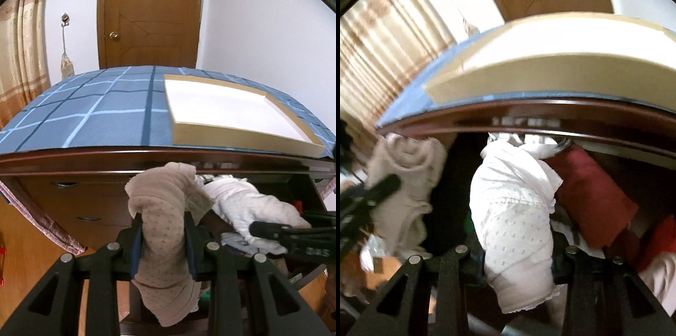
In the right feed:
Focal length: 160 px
distance camera point [622, 237]
Round it. Tell me briefly.
Measured from the camera, point [622, 237] is 14 cm away.
What's the 3D distance point [529, 89] to the red garment at [588, 196]? Round it. Use a full sentence.
Measured point to point, point [529, 89] and the red garment at [588, 196] are 13 cm apart.
Next: the red garment at [588, 196] or point [606, 162], which is closer to the camera? Use a full sentence.
In this photo, of the red garment at [588, 196] and point [606, 162], the one closer to the camera is the red garment at [588, 196].
What's the as-the-crow-flies distance from point [606, 162] to point [622, 237]? Round it. Tell me briefly.
From point [606, 162] to point [622, 237] it is 12 cm.
Point [532, 285] and point [529, 89]: which is further from the camera? Use a full sentence.
Ranking point [532, 285] and point [529, 89] by depth, the farther comes out as point [529, 89].
what is distance of point [571, 55] to the camera
Round it. Tell me briefly.
The distance between the lens and point [571, 55] is 8 cm.
How far from the camera would you say point [401, 100] is? Round it. Tell me briefly.
The camera sees point [401, 100] at a depth of 35 cm.
